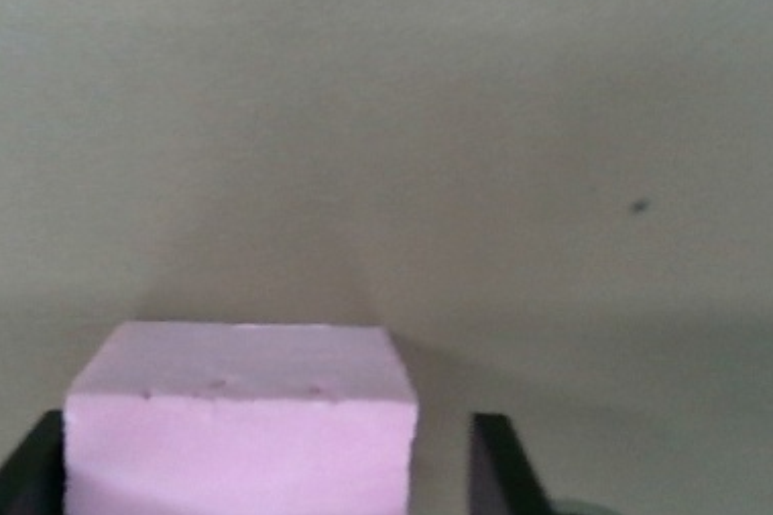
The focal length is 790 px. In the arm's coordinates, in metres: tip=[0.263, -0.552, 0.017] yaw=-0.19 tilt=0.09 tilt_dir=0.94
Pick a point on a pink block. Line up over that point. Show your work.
Pink block: at (241, 452)
Where the gripper would land: (276, 476)
Offset right in the picture ≈ -0.005 m
Offset up in the picture ≈ 0.014 m
Picture right, in the arm's axes = (cos(yaw), sin(yaw)) = (cos(-0.19), sin(-0.19)) = (0.982, -0.189)
Picture up, in the arm's axes = (-sin(yaw), cos(yaw)) = (0.189, 0.982)
Move = offset right · picture right + offset up · picture up = -0.005 · (0.982, -0.189) + 0.014 · (0.189, 0.982) = (-0.002, 0.015) m
New position = tip + move = (0.263, -0.552) + (-0.002, 0.015) = (0.261, -0.537) m
Length of the move = √((-0.002)² + 0.015²) = 0.015 m
Lined up to begin with (within 0.02 m)? 0.015 < 0.02, so yes
